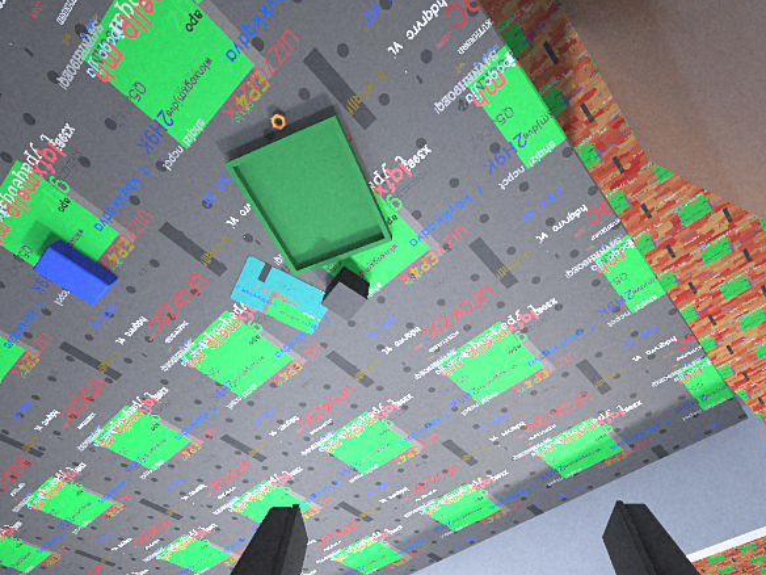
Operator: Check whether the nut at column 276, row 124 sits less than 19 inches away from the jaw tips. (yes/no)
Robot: yes
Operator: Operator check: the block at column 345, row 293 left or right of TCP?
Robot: Left!
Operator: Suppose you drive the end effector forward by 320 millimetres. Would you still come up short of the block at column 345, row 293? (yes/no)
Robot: no
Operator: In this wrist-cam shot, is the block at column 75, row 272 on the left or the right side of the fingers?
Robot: Looks like left.
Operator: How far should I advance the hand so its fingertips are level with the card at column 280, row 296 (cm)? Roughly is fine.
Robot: 28 centimetres.
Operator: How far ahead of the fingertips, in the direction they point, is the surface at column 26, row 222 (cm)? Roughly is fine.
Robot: 28 centimetres ahead.
